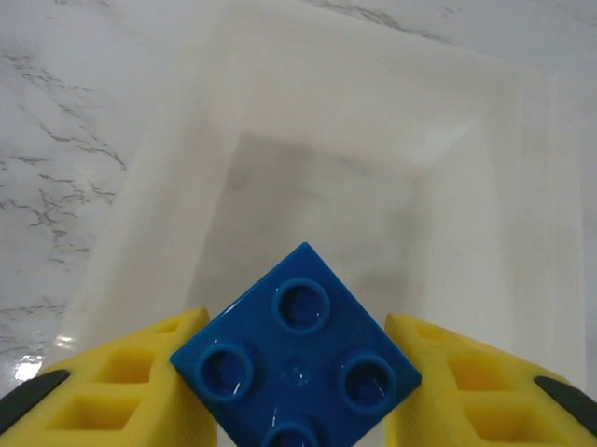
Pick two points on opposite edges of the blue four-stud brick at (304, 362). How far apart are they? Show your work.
Real size ≈ 3.2 cm
Edges: (225, 431), (365, 311)
Apparent size = √((365 - 225)² + (431 - 311)²) = 184 px
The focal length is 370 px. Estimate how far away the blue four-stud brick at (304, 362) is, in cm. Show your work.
Distance = focal length × real size / apparent size = 370 × 3.2 / 184 = 6.4 cm
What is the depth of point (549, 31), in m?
0.24
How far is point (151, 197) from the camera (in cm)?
9.9
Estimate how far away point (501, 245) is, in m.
0.11
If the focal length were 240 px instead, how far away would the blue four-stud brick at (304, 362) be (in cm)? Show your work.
Distance = focal length × real size / apparent size = 240 × 3.2 / 184 = 4.2 cm
